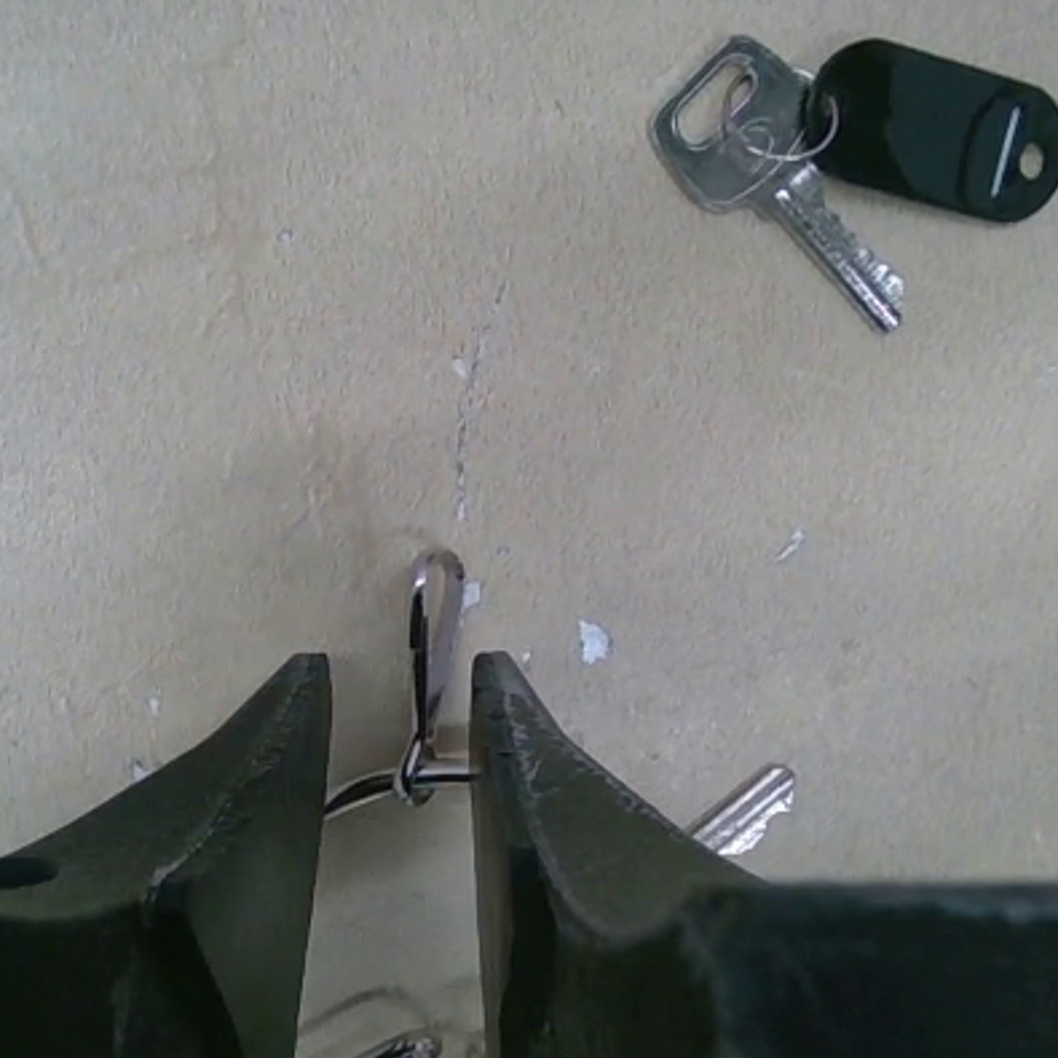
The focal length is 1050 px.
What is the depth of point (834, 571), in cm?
17.3
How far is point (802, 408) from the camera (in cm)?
17.0
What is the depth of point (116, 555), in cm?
15.2
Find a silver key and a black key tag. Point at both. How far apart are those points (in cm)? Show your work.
Silver key: at (751, 164), depth ≈ 16.3 cm
Black key tag: at (930, 129), depth ≈ 16.6 cm
Offset across the image ≈ 3.0 cm
Depth offset = 16.6 - 16.3 = 0.3 cm
Straight-line distance = √(offset across the image² + depth offset²) = √(3.0² + 0.3²) = 3.0 cm
